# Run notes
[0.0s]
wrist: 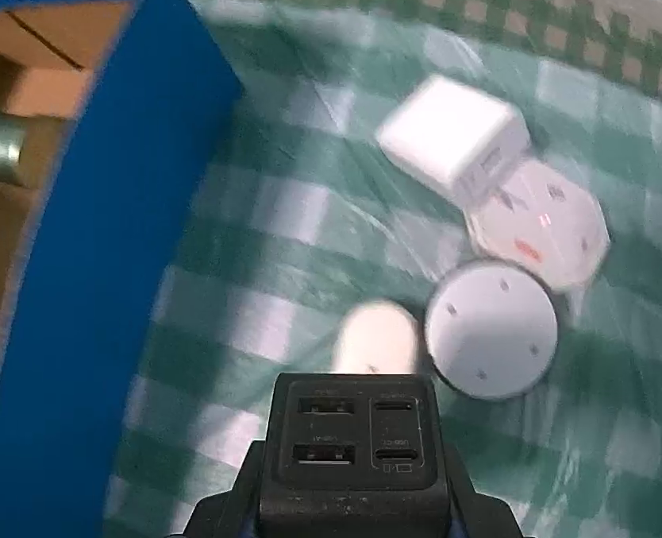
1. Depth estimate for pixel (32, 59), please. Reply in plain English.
The camera is 28.0 centimetres from pixel (32, 59).
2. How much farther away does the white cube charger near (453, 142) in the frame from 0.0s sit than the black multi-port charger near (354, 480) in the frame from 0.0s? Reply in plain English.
The white cube charger near (453, 142) in the frame from 0.0s is farther by 11.5 centimetres.
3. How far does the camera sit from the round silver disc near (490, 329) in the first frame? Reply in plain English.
About 19.7 centimetres from the camera.
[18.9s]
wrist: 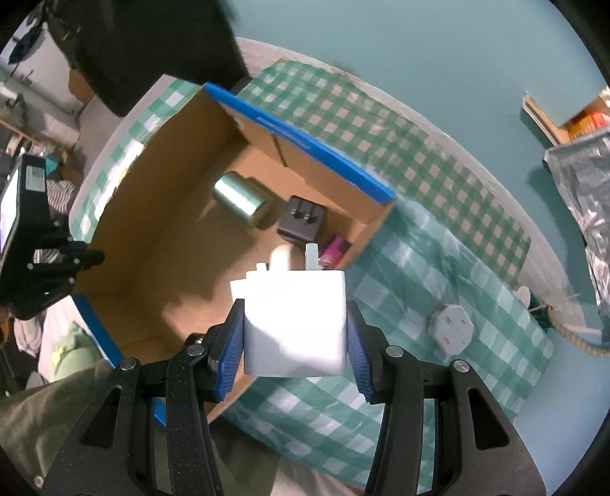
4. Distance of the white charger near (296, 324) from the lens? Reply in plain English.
Depth: 9.6 centimetres.
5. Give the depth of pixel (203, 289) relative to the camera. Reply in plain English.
Approximately 28.5 centimetres.
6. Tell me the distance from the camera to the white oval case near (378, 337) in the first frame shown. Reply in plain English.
The depth is 20.6 centimetres.
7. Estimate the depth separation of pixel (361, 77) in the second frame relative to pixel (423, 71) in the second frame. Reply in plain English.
17.8 centimetres.
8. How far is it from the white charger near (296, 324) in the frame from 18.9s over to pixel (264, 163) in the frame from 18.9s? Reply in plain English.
Around 24.7 centimetres, point to point.
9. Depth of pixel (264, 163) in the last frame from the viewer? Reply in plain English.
The depth is 29.4 centimetres.
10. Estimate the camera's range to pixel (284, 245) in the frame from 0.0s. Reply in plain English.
24.5 centimetres, roughly.
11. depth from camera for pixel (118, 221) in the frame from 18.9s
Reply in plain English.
That's 21.8 centimetres.
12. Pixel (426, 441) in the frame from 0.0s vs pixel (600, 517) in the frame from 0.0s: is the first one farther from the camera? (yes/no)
No.
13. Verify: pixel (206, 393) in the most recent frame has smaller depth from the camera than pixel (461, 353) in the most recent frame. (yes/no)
Yes.
